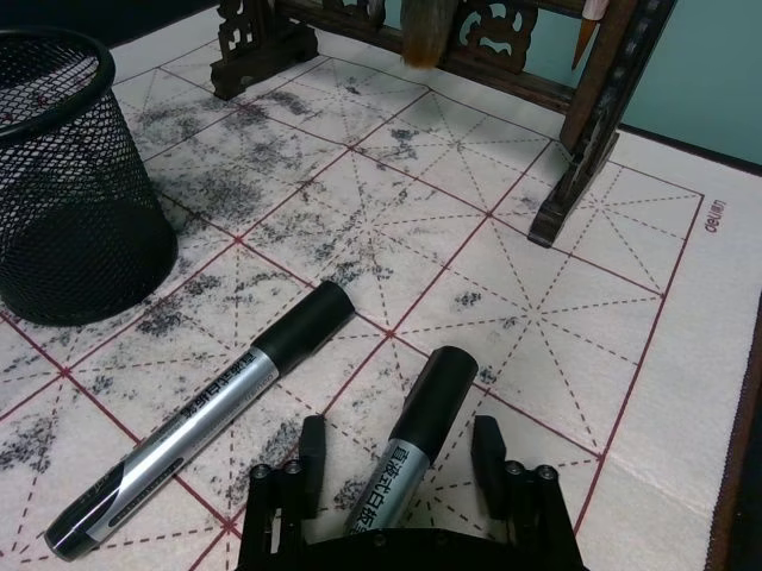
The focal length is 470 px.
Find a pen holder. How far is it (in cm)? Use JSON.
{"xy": [66, 204], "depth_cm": 17.6}
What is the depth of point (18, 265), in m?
0.184
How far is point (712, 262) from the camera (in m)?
0.251
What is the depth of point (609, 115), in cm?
22.6
